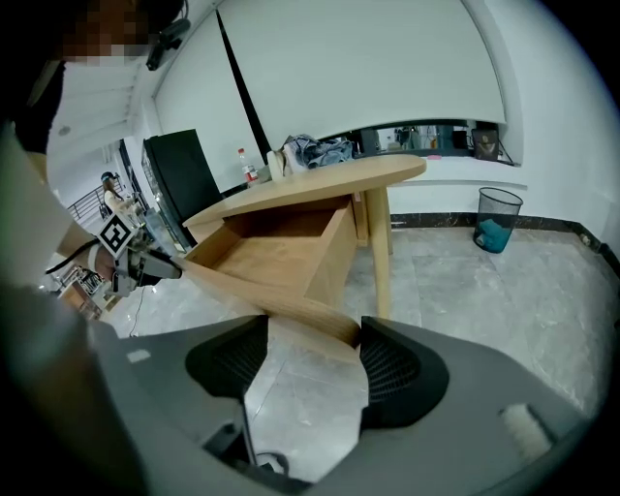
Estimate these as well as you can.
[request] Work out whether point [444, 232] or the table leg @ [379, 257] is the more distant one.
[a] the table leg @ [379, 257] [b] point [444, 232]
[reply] [b] point [444, 232]
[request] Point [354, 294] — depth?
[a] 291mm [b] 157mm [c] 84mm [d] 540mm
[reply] [d] 540mm
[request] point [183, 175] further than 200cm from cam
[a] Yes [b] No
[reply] [b] No
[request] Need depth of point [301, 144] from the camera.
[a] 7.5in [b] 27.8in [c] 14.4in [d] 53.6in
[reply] [b] 27.8in
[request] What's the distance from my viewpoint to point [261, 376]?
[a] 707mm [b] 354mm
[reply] [b] 354mm
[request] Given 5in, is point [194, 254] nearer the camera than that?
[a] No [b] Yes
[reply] [a] No
